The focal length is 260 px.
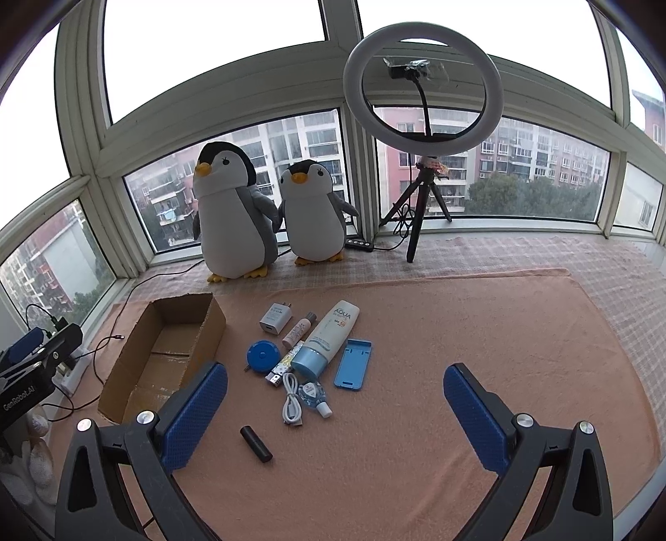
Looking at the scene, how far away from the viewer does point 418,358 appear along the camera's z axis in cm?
34.0

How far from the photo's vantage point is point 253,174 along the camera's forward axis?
1.586 feet

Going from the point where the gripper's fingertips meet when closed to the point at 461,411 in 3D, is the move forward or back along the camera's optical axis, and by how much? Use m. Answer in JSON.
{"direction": "back", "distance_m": 0.045}

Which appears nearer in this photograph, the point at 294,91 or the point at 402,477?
the point at 402,477

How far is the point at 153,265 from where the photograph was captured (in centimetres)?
67.1

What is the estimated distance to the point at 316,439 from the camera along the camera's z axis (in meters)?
0.270

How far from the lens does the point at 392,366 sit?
1.106 ft

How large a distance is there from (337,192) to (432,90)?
0.324 meters

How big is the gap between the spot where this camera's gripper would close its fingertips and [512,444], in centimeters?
9.3

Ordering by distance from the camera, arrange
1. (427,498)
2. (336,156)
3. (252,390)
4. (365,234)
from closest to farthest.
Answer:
(427,498) < (252,390) < (336,156) < (365,234)

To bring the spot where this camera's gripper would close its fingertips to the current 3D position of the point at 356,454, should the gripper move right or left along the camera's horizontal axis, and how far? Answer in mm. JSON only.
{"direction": "right", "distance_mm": 24}

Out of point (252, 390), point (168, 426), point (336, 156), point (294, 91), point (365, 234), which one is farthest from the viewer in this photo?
point (365, 234)

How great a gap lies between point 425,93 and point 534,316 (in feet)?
1.520

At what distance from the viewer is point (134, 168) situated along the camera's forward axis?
1.599ft

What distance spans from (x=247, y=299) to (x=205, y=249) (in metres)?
0.163

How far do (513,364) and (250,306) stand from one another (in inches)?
18.23

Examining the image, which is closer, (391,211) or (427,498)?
(427,498)

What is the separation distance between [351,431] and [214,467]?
0.183 m

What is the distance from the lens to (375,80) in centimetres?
35.2

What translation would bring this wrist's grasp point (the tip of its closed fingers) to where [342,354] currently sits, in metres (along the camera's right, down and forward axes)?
(0.011, 0.058, 0.236)

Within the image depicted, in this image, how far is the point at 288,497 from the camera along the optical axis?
21.4 cm

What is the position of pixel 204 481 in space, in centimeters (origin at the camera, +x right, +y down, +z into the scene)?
(-16.3, 24.2, 22.4)

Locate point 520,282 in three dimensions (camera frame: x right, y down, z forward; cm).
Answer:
(37.8, -1.4, 42.2)

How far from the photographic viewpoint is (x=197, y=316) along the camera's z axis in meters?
0.437

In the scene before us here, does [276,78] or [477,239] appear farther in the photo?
[477,239]

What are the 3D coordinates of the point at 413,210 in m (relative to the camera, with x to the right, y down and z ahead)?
(0.167, -0.167, 0.509)

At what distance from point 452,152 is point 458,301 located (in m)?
0.267
